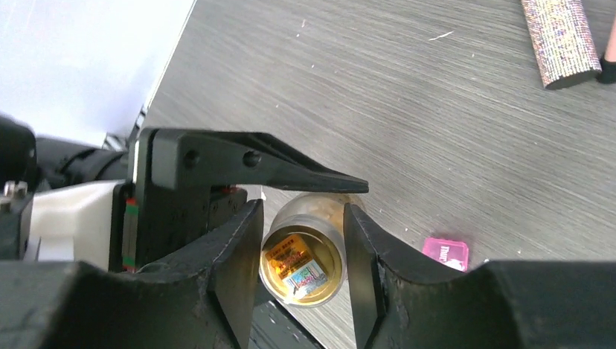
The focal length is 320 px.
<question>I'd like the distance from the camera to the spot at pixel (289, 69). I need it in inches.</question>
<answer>17.5</answer>
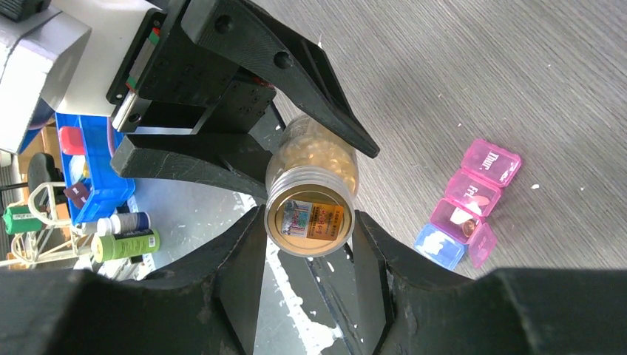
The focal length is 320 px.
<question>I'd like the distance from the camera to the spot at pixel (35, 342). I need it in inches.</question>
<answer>1.2</answer>
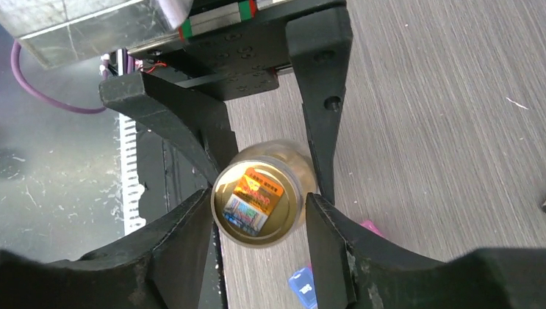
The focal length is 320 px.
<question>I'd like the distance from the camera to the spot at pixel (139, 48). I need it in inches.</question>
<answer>5.0</answer>
